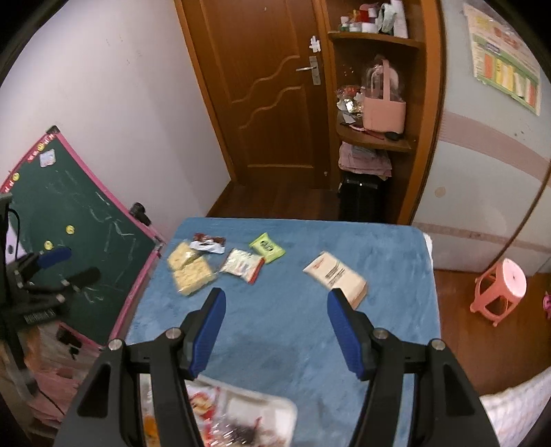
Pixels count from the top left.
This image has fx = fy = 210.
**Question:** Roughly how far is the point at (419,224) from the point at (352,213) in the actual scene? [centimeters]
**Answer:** Around 43.9 centimeters.

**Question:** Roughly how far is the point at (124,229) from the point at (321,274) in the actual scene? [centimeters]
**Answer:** Around 69.4 centimeters.

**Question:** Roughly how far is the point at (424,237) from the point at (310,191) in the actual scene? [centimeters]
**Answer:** Around 125.6 centimeters.

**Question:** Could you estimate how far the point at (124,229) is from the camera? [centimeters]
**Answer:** I'd say 63.1 centimeters.

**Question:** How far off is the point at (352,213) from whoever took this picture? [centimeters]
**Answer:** Estimated at 118.5 centimeters.

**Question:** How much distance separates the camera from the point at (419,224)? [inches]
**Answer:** Maybe 31.9 inches.

